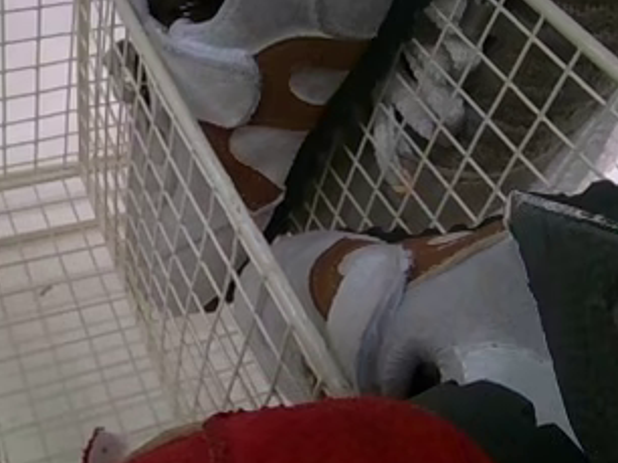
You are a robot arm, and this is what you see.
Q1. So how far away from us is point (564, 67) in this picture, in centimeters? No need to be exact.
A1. ~19 cm

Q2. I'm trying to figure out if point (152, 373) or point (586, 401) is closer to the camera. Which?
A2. Point (586, 401)

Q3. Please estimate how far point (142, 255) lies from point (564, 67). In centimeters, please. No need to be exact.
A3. ~15 cm

